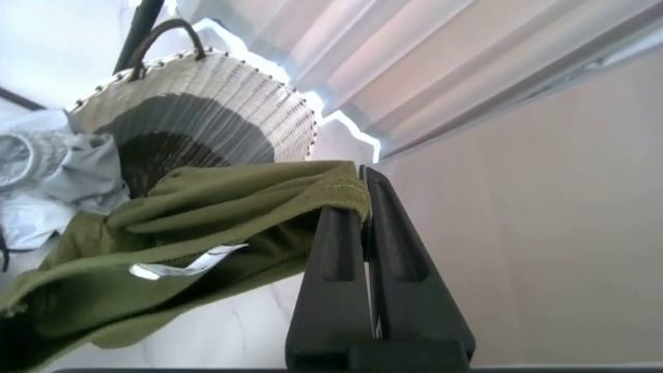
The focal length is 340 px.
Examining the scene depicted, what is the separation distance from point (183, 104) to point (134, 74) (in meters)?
0.215

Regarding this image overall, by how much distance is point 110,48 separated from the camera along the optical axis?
954 millimetres

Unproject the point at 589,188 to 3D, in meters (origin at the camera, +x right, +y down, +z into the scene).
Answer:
(0.661, 0.003, 0.841)

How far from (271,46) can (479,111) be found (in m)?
0.883

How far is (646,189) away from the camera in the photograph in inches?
30.07

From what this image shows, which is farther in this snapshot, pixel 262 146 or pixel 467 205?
pixel 467 205

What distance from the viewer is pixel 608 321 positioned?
710mm

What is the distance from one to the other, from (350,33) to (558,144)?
740 millimetres

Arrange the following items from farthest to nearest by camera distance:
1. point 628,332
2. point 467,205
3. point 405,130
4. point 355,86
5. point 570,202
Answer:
1. point 405,130
2. point 355,86
3. point 467,205
4. point 570,202
5. point 628,332

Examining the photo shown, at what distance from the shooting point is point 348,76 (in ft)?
4.352

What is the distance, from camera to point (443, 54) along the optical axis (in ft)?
4.027

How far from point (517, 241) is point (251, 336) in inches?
30.19

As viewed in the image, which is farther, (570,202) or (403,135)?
(403,135)

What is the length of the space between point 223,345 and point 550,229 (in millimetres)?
894

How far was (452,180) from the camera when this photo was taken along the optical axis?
1.138m

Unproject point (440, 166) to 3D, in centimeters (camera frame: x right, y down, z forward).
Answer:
(39.9, -7.4, 119.9)

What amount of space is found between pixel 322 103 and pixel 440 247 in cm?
75.3

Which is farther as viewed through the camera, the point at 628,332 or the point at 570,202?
the point at 570,202

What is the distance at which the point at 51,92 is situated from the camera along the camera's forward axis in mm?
815

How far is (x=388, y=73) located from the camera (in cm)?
131.1

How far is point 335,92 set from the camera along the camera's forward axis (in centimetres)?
138.3

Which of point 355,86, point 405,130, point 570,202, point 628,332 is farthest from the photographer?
point 405,130

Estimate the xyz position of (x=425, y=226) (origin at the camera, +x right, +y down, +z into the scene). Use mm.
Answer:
(323, 132, 1129)
